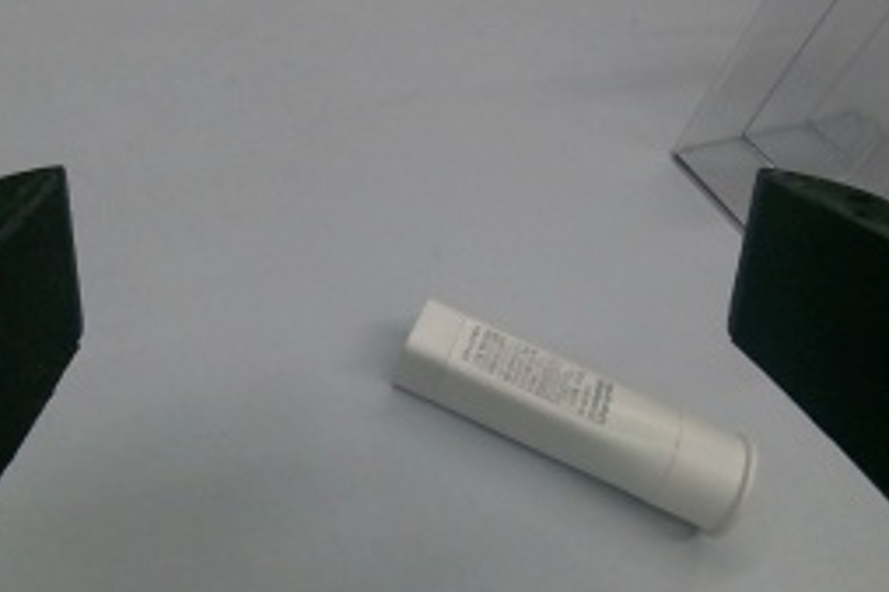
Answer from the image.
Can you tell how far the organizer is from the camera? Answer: 238 millimetres
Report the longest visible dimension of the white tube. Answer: 91 millimetres
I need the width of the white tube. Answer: 25 millimetres
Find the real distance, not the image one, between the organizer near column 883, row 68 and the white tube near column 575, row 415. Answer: 154 millimetres
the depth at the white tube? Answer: 192 millimetres
